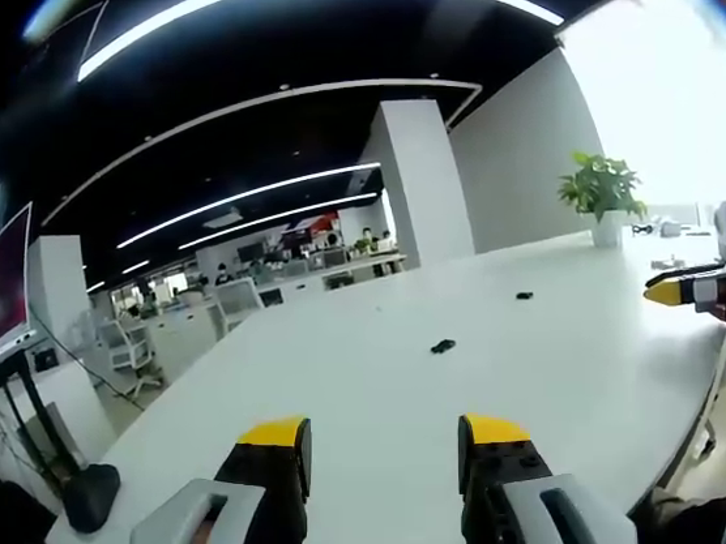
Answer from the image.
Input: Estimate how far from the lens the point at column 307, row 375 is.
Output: 0.324m
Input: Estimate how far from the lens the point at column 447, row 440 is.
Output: 0.162m
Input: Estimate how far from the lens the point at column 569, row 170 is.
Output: 2.089m
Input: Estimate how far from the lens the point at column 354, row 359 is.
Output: 0.345m
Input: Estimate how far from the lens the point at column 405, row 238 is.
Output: 3.582m
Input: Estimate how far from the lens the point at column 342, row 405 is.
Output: 0.242m
